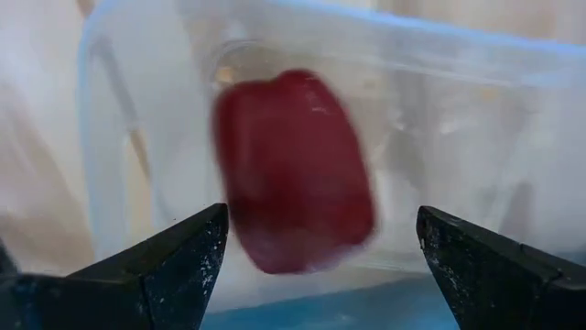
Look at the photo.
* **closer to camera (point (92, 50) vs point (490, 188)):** point (92, 50)
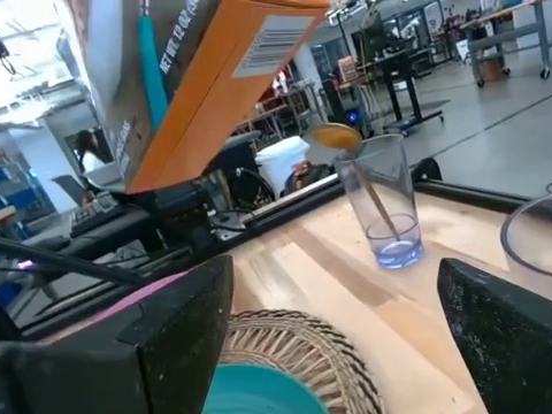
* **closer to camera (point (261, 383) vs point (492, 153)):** point (261, 383)
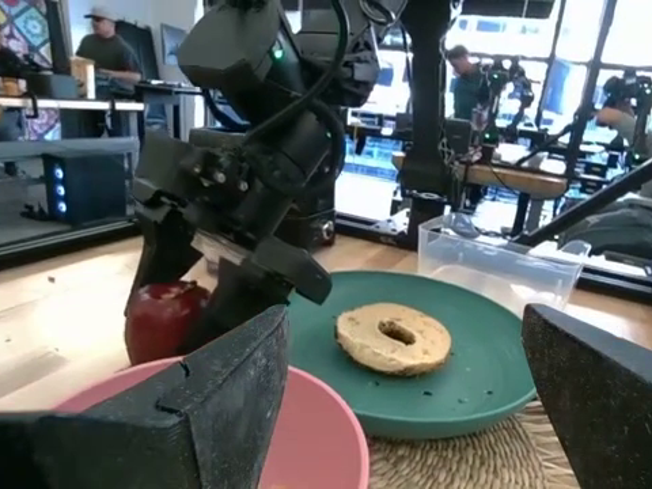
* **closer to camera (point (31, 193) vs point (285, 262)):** point (285, 262)
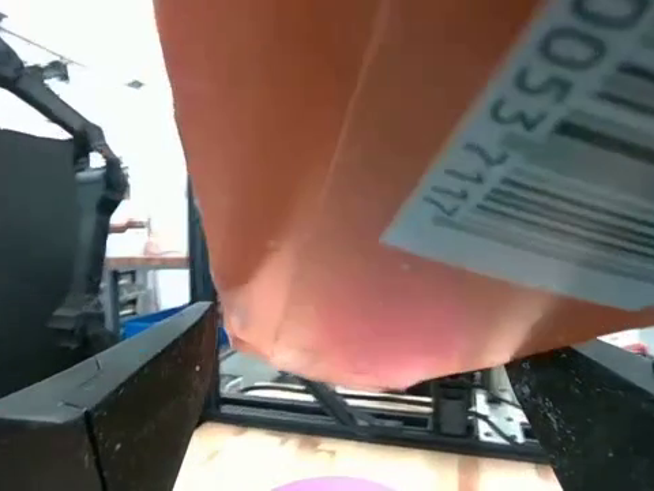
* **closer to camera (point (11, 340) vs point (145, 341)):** point (145, 341)
